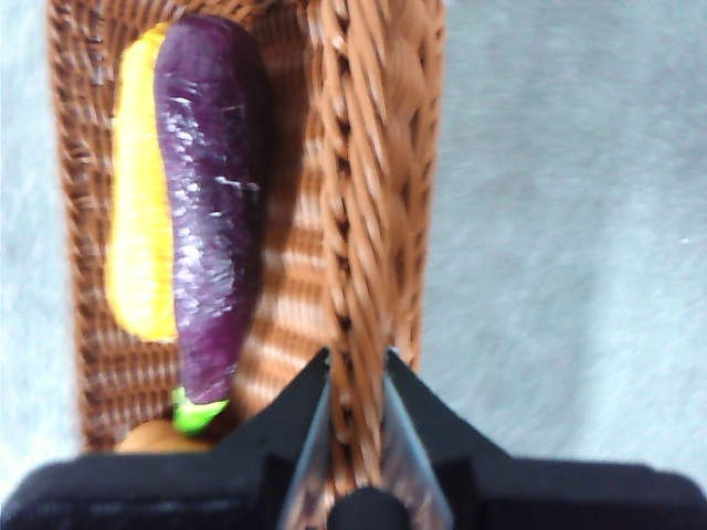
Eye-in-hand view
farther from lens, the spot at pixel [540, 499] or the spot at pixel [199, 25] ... spot at pixel [199, 25]
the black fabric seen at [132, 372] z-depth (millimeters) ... no black fabric visible
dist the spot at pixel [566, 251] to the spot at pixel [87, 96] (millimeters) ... 220
